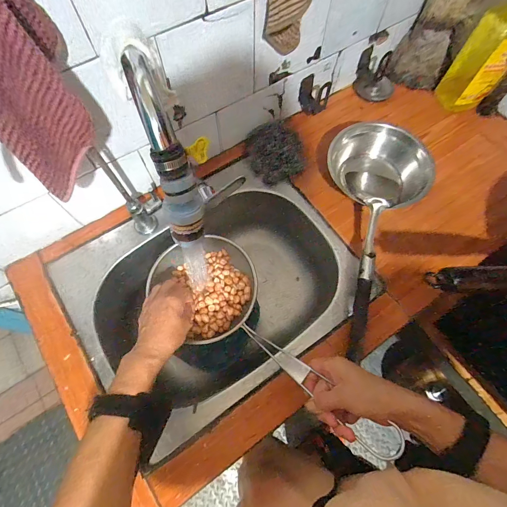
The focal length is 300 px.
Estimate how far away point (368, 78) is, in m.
0.643
